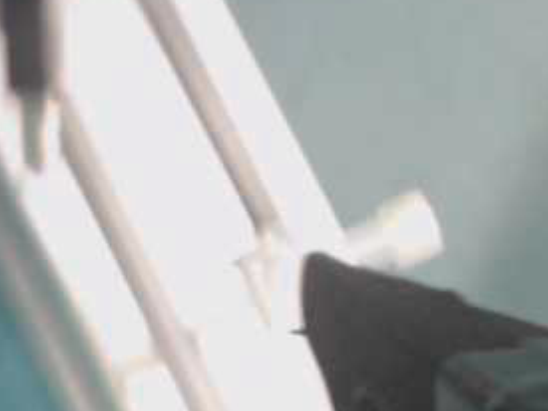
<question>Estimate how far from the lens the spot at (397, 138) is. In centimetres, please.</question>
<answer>30.0 centimetres, roughly.</answer>
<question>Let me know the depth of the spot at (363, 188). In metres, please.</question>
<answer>Roughly 0.291 metres.</answer>
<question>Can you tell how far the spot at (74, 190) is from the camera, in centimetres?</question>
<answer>22.6 centimetres, roughly.</answer>
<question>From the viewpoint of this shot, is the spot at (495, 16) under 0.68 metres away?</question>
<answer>yes</answer>
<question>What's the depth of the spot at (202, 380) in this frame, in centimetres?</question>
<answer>Around 22.8 centimetres.</answer>
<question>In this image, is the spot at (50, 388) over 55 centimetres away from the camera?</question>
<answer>no</answer>
